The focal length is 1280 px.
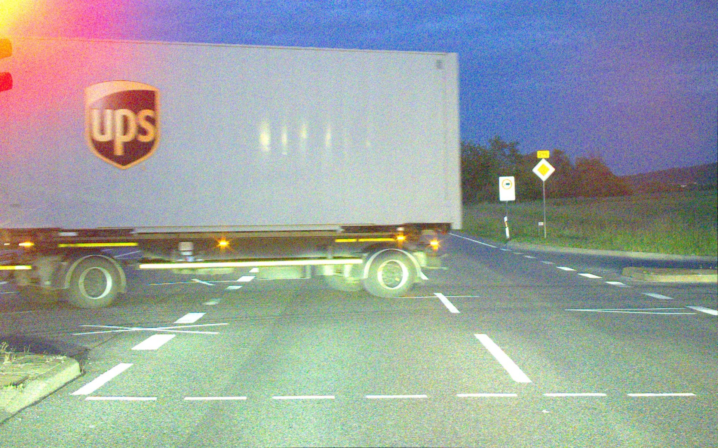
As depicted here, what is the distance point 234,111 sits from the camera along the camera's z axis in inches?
766

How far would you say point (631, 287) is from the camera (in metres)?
23.7

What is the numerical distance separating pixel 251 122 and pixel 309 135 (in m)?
0.94

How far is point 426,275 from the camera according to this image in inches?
813

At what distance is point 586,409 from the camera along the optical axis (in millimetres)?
9510

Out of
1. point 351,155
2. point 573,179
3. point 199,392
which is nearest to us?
point 199,392

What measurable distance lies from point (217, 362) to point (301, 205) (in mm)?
7601

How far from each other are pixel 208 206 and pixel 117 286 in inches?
71.0

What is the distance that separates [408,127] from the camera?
67.1ft

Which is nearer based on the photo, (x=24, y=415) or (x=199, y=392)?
(x=24, y=415)

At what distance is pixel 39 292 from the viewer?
905 inches

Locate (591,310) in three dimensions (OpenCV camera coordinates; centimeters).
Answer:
(338, 131, 1840)

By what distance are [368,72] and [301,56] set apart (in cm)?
111

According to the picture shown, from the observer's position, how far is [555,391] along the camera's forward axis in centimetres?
1045

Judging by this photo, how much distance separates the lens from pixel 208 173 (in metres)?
19.3

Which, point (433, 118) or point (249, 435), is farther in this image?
point (433, 118)

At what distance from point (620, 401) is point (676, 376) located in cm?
164

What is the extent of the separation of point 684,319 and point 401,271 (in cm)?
507

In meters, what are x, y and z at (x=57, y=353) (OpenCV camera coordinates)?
(-3.02, 1.34, 12.90)

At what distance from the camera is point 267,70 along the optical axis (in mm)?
19667

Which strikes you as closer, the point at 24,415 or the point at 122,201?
the point at 24,415

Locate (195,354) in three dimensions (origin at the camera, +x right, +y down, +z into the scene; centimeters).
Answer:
(-164, 136, 1302)

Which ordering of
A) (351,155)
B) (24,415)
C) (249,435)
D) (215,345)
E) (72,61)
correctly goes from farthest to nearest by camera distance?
(351,155) > (72,61) > (215,345) > (24,415) > (249,435)
